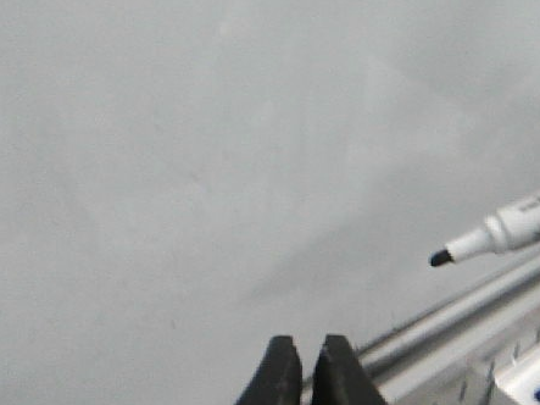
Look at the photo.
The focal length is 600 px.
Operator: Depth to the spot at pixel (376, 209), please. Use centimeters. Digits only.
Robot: 27.9
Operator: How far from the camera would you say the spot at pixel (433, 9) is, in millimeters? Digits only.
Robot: 251
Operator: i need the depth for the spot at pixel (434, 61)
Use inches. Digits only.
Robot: 10.4
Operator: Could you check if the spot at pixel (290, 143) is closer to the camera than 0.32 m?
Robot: Yes
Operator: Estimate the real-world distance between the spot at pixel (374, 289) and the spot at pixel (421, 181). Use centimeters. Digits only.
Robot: 6.0
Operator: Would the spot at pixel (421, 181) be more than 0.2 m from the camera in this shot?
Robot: Yes
